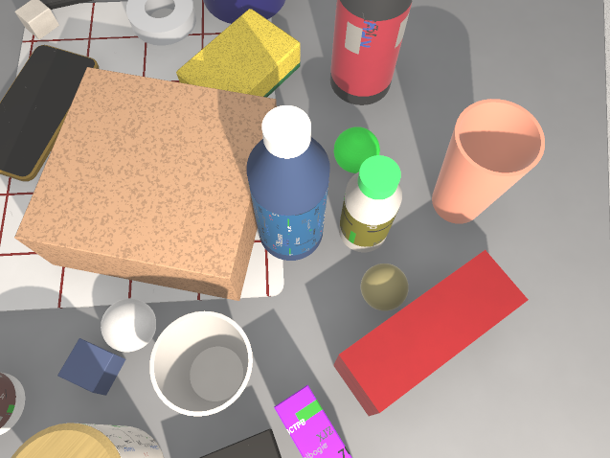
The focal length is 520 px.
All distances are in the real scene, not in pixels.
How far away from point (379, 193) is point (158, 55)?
31.3 cm

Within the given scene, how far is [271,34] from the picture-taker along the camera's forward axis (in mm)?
515

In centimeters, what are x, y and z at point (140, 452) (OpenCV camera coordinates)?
(-11.1, 15.1, 35.2)

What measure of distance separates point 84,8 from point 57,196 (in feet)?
0.893

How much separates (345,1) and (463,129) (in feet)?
0.462

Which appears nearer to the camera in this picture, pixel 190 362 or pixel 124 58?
pixel 190 362

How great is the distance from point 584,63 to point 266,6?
1.118 ft

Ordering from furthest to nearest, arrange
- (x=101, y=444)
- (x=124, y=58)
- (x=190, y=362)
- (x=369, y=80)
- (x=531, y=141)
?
1. (x=124, y=58)
2. (x=369, y=80)
3. (x=190, y=362)
4. (x=531, y=141)
5. (x=101, y=444)

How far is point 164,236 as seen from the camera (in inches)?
15.74

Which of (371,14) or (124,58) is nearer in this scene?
(371,14)

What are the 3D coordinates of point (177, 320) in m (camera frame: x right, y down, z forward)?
(-0.091, 0.065, 0.372)

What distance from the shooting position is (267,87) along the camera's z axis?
51.6 centimetres

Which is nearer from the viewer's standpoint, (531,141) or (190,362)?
(531,141)

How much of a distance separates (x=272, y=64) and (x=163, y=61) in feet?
0.411

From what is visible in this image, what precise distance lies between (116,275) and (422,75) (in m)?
0.361

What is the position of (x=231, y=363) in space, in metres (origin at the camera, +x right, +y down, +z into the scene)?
(-0.061, 0.111, 0.432)

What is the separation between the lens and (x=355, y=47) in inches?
17.97

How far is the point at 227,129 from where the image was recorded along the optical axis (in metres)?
0.435

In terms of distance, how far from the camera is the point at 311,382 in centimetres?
43.0

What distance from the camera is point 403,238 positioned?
1.569 feet

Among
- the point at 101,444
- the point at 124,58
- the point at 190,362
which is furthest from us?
the point at 124,58

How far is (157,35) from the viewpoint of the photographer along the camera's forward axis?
1.770ft

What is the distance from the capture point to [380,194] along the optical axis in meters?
0.375
